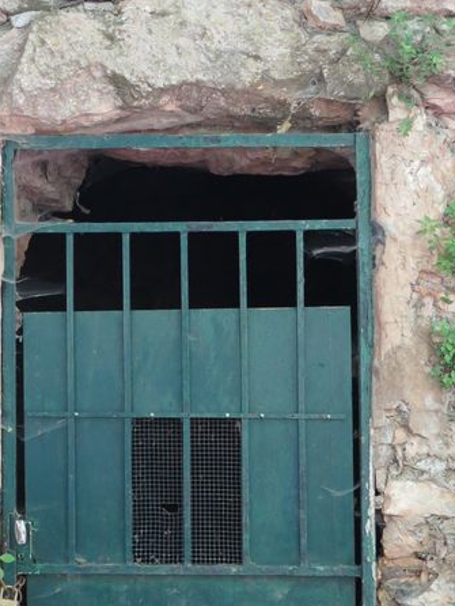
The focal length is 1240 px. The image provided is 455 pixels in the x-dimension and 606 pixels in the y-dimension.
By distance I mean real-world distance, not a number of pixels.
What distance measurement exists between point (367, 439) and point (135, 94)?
4.18ft

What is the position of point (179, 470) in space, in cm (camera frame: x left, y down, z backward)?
(15, 53, -394)

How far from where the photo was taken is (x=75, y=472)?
3.88 m

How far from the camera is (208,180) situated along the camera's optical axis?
218 inches

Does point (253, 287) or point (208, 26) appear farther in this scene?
point (253, 287)

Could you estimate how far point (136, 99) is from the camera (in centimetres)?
380

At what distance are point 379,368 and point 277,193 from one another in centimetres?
184

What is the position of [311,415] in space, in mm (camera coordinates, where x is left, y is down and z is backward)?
(-260, 348, -3898)

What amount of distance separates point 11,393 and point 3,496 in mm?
324

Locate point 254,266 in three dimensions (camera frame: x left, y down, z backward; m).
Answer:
(-0.12, -0.16, -5.52)

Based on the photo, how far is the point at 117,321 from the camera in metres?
3.91

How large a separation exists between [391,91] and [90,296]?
2.23 m

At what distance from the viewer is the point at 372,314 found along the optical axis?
3.88 meters

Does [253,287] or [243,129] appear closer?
[243,129]

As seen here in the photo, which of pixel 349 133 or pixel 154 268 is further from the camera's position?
pixel 154 268

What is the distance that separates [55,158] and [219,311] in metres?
0.76

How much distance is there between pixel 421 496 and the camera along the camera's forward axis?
3.82m

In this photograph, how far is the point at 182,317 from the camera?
3.89 meters

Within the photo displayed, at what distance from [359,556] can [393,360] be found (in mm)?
611

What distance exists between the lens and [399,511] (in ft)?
12.5

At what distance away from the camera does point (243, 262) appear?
388 cm
